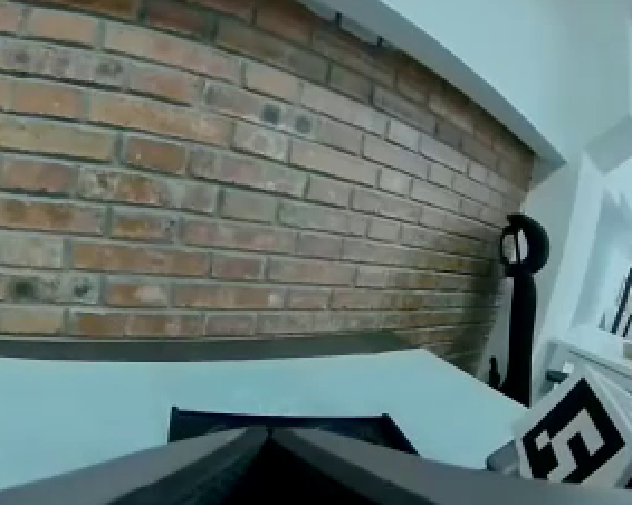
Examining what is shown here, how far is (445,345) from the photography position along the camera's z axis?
112.1 cm

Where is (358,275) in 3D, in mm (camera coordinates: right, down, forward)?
(101, 55, 798)

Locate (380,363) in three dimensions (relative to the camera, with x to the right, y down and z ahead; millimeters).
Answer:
(139, 229, 686)

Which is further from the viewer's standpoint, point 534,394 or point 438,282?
point 534,394

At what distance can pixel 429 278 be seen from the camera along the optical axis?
96.9 cm

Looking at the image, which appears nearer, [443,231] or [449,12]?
[449,12]

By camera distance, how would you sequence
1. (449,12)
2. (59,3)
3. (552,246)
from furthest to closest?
(552,246), (449,12), (59,3)

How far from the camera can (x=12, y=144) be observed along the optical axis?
0.356m

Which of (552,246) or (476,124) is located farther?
(552,246)

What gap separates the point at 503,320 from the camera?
50.27 inches

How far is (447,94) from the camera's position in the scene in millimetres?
851

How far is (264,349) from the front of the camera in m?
0.622

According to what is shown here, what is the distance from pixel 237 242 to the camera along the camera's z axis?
0.601 metres

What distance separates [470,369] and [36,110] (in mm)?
1543

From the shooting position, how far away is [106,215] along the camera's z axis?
45.9 centimetres

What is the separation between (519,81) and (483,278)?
0.649m

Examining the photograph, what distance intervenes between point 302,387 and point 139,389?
252 millimetres

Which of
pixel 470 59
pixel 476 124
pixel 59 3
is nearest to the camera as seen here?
pixel 59 3

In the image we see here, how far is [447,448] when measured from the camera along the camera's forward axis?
43.7 cm

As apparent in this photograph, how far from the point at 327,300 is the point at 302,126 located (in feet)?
1.234

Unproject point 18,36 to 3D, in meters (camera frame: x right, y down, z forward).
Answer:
(-0.410, -0.322, 0.325)

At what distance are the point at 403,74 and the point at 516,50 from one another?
1.204 ft

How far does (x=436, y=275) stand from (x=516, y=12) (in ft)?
2.557
